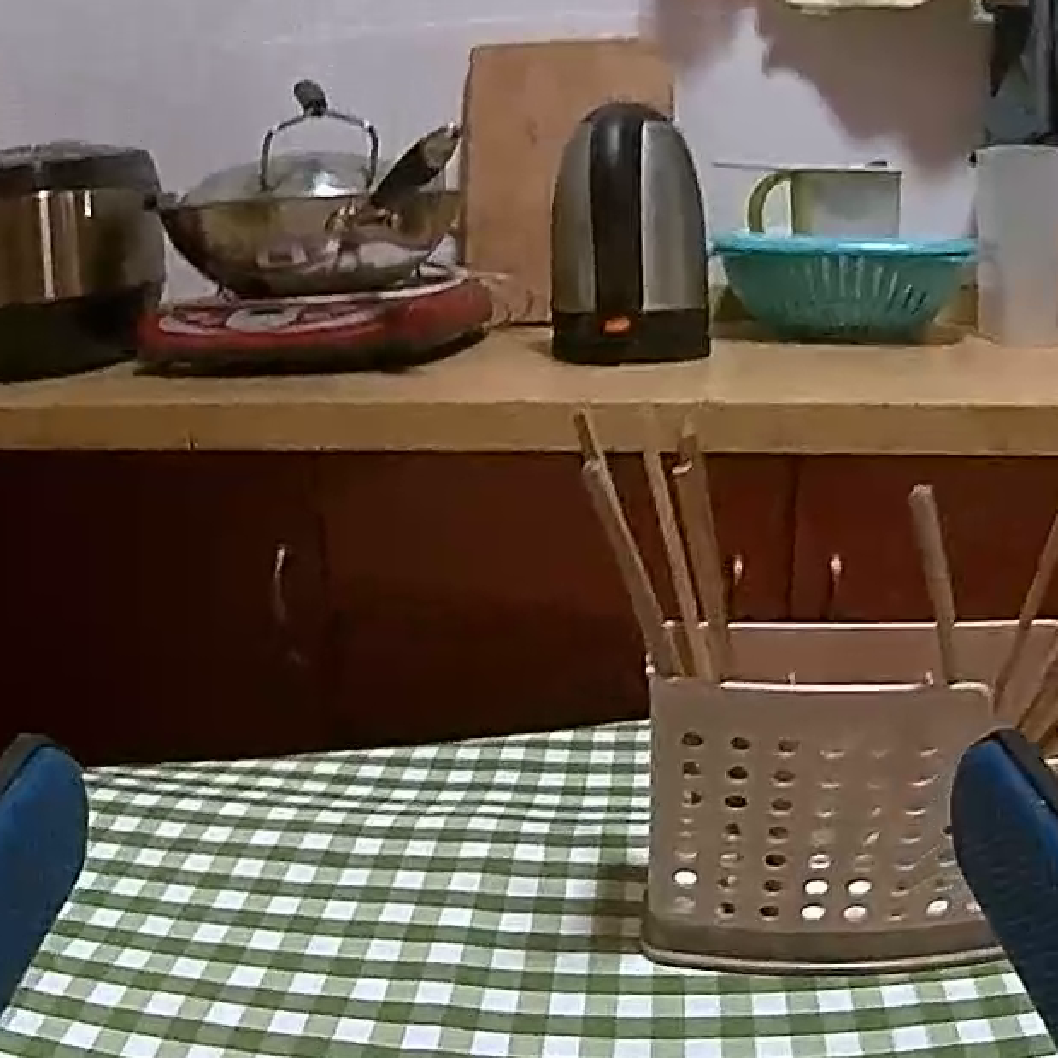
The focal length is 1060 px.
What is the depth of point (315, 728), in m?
0.871
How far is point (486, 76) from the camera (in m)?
1.256
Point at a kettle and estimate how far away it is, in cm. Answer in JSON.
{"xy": [631, 293], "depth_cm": 90.0}
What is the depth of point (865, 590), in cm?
76.9
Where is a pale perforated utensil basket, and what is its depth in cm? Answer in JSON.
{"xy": [793, 780], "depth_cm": 39.8}
